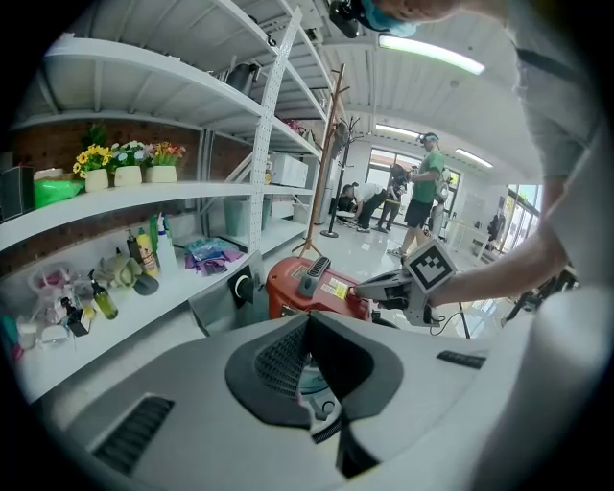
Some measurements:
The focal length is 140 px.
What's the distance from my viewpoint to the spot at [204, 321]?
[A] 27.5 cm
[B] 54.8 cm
[A]
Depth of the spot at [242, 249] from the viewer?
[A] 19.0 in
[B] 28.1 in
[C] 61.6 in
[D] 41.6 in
[D]
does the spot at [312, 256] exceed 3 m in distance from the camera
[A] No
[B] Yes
[A]
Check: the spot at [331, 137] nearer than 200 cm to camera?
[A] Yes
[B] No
[A]
